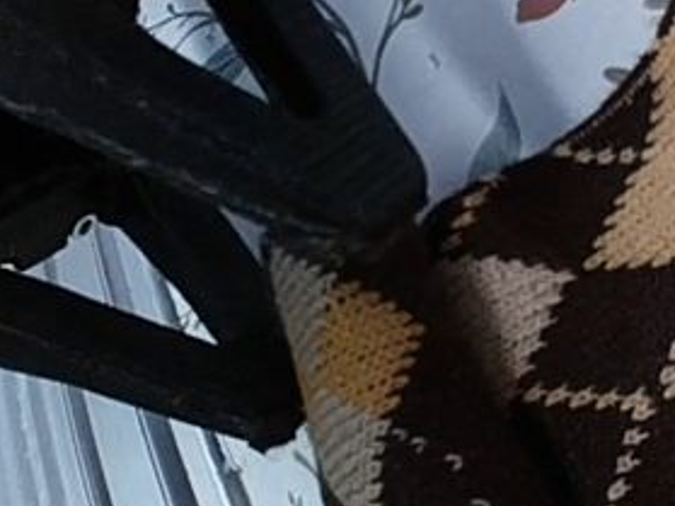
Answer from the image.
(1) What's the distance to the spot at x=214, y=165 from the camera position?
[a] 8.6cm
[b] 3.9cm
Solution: [a]
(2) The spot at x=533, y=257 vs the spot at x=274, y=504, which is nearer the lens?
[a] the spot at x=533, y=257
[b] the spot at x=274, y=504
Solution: [a]
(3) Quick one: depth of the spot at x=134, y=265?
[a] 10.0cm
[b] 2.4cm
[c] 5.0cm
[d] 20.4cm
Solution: [d]
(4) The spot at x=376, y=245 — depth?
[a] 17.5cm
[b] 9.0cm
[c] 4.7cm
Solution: [b]
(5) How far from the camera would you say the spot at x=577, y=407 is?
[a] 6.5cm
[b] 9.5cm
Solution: [b]
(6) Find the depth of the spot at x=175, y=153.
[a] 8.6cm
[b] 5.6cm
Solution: [a]
